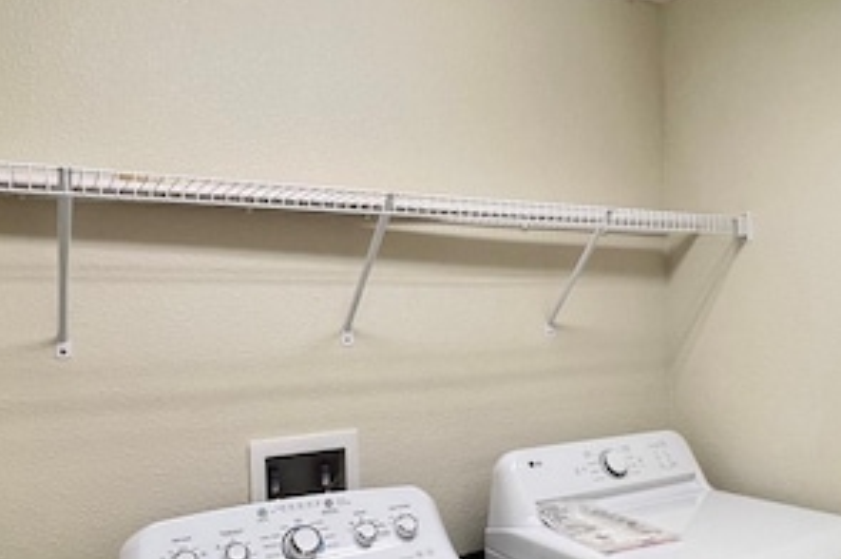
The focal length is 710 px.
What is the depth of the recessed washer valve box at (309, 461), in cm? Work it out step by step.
Opposite edges: (248, 472), (358, 459)
True size ≈ 25.6 cm
Size in pixels = √((358 - 248)² + (472 - 459)²) = 111 px
Depth = focal length · true size / size in pixels = 710 · 25.6 / 111 = 163.7 cm
